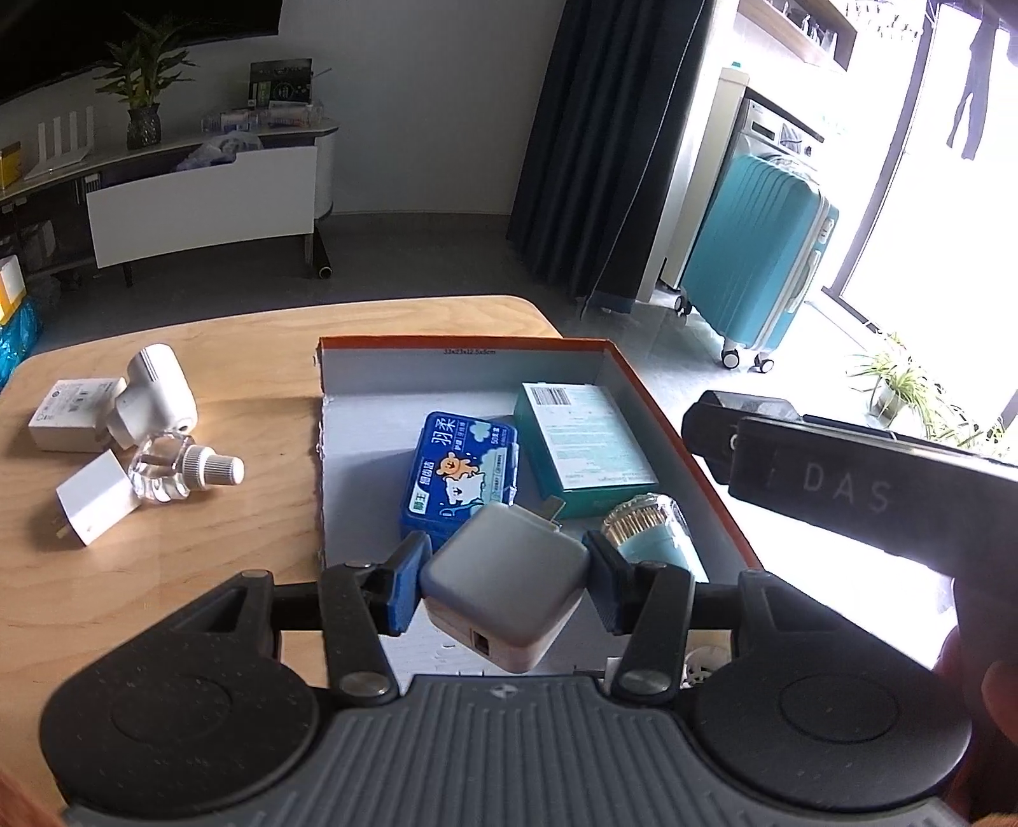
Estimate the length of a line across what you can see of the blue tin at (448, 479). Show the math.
Physical size ≈ 5.6 cm
Edge pixels: (411, 470), (514, 497)
Size in pixels = √((514 − 411)² + (497 − 470)²) = 106 px
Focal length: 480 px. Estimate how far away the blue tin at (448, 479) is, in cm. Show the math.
Depth = focal length × physical size ÷ size in pixels = 480 × 5.6 ÷ 106 = 25.4 cm
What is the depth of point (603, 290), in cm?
126.1
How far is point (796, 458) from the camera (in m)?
0.080
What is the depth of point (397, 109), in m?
1.182
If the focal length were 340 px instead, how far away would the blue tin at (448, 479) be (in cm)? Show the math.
Depth = focal length × physical size ÷ size in pixels = 340 × 5.6 ÷ 106 = 18.0 cm
